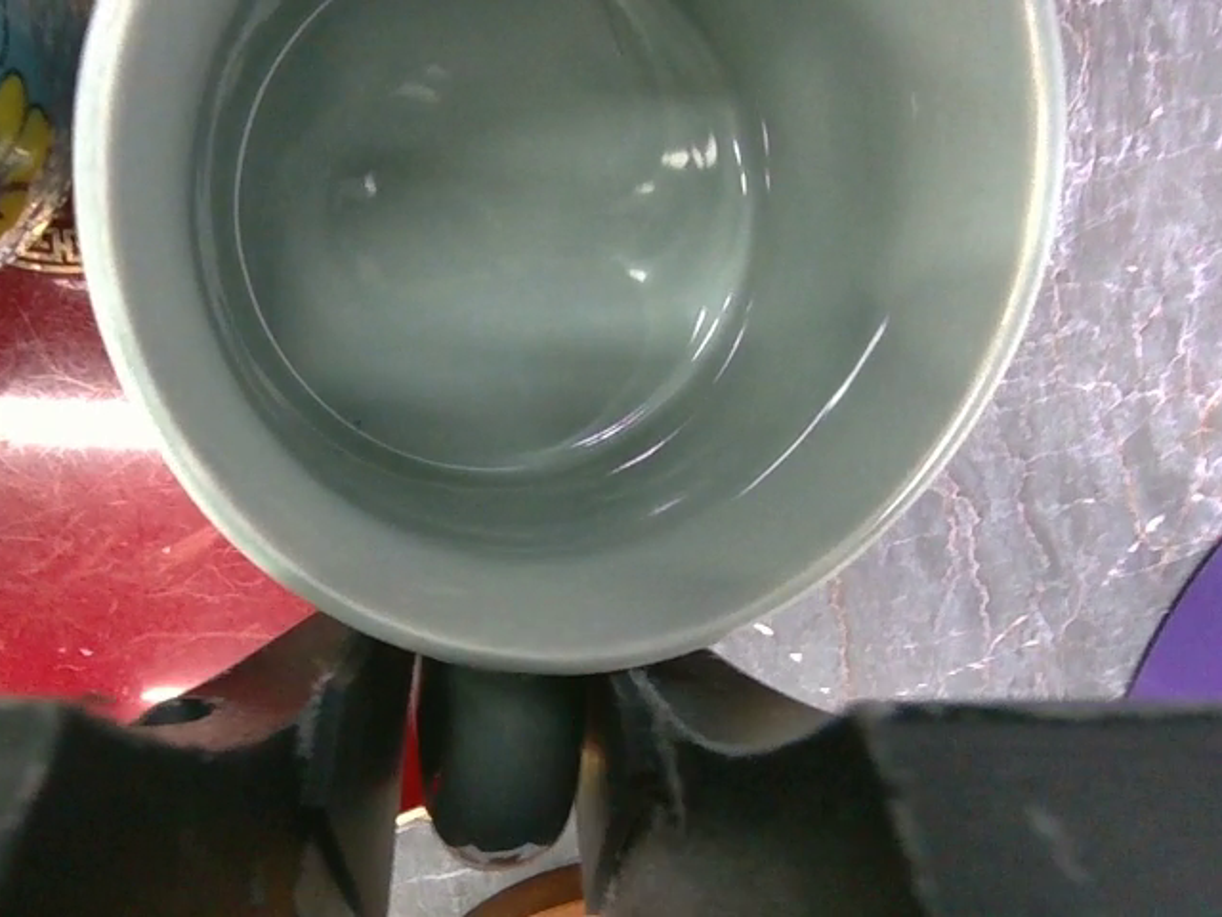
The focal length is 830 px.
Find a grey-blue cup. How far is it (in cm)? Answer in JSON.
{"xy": [562, 272], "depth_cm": 13.1}
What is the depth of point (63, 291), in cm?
15.1
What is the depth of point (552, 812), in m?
0.101
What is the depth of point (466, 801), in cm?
9.9
